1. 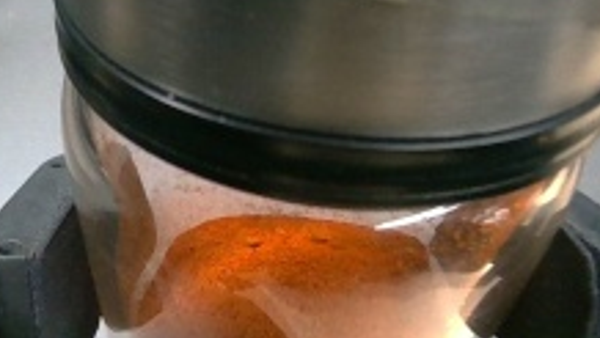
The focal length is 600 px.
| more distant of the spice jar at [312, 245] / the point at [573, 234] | The point at [573, 234]. |
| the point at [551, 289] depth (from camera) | 84 mm. |
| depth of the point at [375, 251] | 59 mm. |
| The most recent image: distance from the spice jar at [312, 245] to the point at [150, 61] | 23 mm. |
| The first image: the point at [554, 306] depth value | 84 mm. |
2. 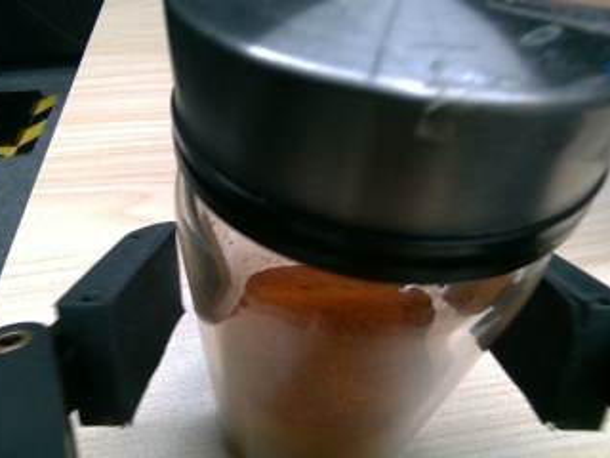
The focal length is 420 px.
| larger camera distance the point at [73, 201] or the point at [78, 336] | The point at [73, 201]. |
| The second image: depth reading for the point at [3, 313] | 158 mm. |
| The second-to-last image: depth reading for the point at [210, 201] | 57 mm. |
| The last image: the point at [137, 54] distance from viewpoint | 310 mm. |
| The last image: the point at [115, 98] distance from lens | 264 mm. |
